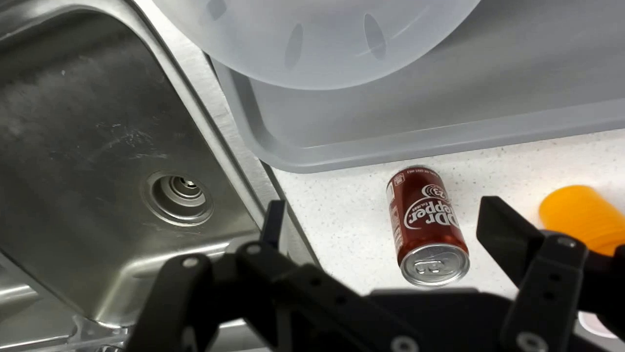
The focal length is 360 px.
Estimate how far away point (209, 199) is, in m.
0.581
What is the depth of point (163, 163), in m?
0.537
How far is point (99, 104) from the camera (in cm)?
47.9
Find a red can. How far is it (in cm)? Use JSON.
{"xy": [430, 246], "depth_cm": 27.7}
